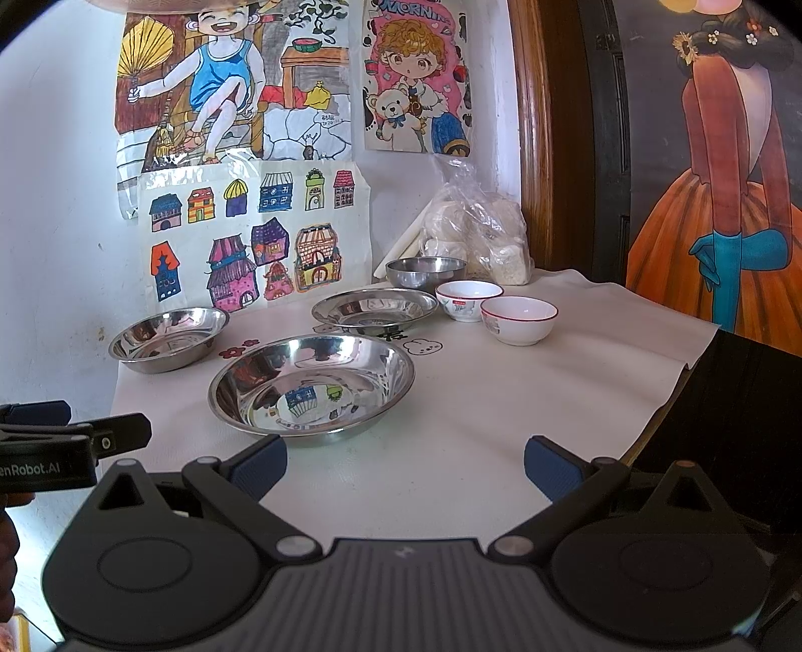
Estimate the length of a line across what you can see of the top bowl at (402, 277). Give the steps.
Physical span ~ 11.4 cm
Edges: (387, 275), (464, 275)
Span in the image = 464 - 387 = 77 px
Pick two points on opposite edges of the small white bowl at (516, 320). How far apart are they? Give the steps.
Physical span ~ 7.8 cm
Edges: (483, 320), (555, 320)
Span in the image = 555 - 483 = 72 px
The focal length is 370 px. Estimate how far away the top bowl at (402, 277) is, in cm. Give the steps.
Distance = focal length * physical span / span in the image = 370 * 11.4 / 77 = 54.8 cm
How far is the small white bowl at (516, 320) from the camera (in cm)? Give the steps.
Distance = focal length * physical span / span in the image = 370 * 7.8 / 72 = 40.1 cm
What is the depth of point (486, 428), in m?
0.266
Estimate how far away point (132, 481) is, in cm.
6.5
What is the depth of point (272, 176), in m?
0.490
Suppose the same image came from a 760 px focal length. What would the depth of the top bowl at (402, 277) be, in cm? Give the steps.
Distance = focal length * physical span / span in the image = 760 * 11.4 / 77 = 112.5 cm
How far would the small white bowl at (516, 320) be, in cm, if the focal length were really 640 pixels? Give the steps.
Distance = focal length * physical span / span in the image = 640 * 7.8 / 72 = 69.3 cm
